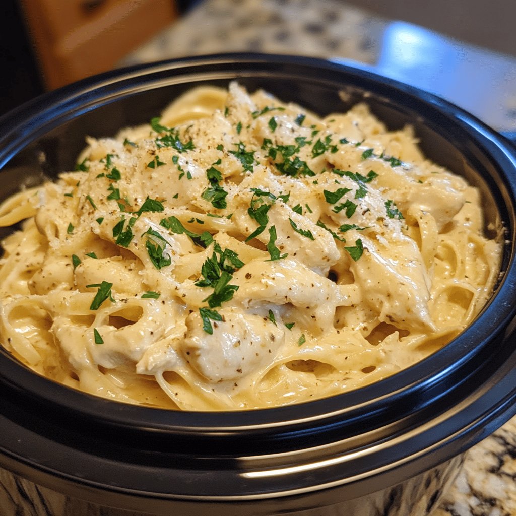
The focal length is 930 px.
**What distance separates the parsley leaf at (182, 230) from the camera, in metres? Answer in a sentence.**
In camera coordinates, the parsley leaf at (182, 230) has a depth of 0.422 m.

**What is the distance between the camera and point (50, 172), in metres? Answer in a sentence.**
Along the camera's viewing axis, point (50, 172) is 0.512 m out.

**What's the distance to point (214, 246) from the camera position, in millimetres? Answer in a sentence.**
From the lens, point (214, 246) is about 412 mm away.

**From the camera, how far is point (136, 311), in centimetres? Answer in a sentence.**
The depth of point (136, 311) is 39.9 cm.

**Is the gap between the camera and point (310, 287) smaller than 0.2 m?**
nope

